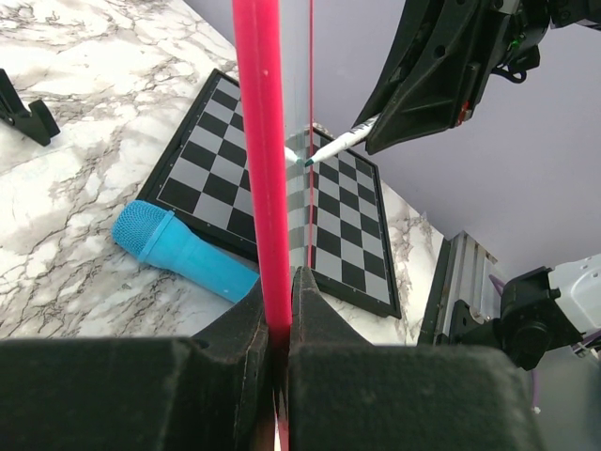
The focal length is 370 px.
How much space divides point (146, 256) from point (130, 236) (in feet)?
0.066

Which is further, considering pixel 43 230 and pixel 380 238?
pixel 380 238

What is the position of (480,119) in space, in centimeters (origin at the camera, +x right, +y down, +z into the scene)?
(30.0, -18.6, 61.7)

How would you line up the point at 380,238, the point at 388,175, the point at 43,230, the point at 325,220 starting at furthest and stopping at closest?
the point at 388,175, the point at 380,238, the point at 325,220, the point at 43,230

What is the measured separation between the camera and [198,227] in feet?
1.158

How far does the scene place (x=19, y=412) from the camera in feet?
0.100

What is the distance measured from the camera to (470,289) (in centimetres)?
60.1

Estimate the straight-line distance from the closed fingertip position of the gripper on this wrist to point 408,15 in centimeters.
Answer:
22.2

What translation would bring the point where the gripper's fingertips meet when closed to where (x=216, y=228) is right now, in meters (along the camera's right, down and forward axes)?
(-0.079, -0.020, 0.216)

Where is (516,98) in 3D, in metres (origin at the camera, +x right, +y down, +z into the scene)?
(0.341, -0.210, 0.580)

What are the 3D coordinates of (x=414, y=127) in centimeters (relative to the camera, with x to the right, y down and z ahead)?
(8.6, -7.9, 28.2)

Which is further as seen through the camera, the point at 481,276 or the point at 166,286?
the point at 481,276

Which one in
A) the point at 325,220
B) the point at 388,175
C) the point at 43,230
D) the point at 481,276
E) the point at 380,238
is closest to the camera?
the point at 43,230

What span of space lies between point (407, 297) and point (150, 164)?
0.365 m

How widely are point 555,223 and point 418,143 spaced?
10.89 inches

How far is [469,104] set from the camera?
28.9cm

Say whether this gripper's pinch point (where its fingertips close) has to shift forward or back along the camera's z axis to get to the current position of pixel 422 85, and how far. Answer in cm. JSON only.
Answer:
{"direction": "forward", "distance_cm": 11.4}

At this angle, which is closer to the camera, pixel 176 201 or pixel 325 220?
pixel 176 201

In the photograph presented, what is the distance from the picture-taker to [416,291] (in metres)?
0.528

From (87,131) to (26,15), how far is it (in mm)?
192

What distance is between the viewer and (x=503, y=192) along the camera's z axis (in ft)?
2.141

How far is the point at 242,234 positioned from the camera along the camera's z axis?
0.382 meters

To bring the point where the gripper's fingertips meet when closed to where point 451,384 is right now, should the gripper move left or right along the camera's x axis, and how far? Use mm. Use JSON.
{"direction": "right", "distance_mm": 19}

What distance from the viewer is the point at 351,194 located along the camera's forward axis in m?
0.552

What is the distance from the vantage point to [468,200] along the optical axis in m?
0.685

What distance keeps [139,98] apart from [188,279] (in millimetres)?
258
